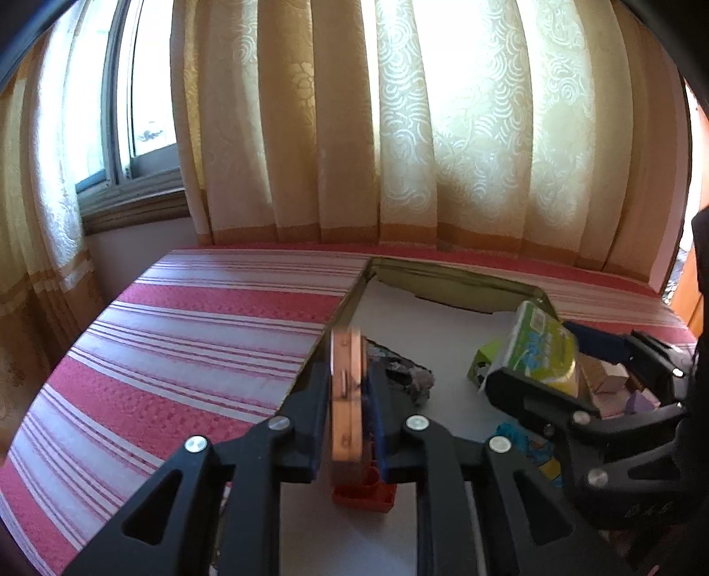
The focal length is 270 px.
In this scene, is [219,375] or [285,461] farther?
[219,375]

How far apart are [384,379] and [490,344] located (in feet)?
0.422

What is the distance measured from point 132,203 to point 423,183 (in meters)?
0.598

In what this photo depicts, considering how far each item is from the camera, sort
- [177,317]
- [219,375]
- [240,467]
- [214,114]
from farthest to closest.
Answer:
[214,114] > [177,317] > [219,375] > [240,467]

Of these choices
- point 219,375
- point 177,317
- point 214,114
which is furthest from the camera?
point 214,114

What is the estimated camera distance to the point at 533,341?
0.117 m

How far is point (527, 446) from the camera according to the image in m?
0.118

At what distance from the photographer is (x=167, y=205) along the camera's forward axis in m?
0.433

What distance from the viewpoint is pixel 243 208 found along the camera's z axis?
1.305 feet

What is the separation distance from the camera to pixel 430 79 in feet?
0.931

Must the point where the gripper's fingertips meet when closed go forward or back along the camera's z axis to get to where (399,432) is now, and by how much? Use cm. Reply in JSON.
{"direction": "back", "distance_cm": 5.6}

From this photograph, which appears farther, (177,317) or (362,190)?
(362,190)

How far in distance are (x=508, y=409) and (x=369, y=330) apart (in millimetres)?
155

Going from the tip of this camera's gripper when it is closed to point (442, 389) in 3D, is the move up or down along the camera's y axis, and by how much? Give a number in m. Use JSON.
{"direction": "down", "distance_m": 0.032}

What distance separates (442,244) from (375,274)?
0.208 metres

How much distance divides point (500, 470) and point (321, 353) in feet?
0.441

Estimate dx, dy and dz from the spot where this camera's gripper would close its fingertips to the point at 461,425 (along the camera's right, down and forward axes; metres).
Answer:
(0.081, 0.052, 0.034)

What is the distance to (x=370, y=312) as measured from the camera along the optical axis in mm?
256

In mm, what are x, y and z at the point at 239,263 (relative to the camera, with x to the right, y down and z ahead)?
(-159, -58, 378)

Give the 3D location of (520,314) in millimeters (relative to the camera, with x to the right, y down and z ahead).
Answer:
(103, 7, 137)

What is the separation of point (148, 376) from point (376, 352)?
0.686 ft

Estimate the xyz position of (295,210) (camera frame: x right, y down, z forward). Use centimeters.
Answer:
(-7.9, -14.2, 39.6)

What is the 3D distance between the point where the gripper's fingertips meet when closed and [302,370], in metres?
0.032

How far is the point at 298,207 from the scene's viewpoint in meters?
0.393

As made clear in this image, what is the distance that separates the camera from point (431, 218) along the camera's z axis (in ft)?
1.267

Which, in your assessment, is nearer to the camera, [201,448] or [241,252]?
[201,448]

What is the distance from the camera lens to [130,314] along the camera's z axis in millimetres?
270
